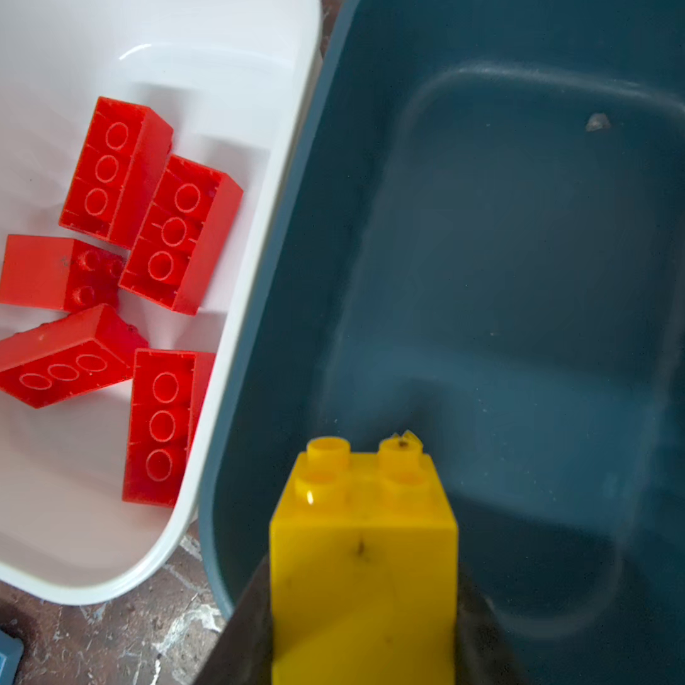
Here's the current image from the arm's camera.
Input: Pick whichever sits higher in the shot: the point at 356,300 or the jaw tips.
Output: the point at 356,300
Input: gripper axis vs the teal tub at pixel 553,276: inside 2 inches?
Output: no
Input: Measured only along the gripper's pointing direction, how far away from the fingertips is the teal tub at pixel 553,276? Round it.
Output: 11 centimeters
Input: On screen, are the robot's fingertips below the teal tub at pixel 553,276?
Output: yes
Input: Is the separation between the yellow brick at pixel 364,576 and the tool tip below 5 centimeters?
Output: yes
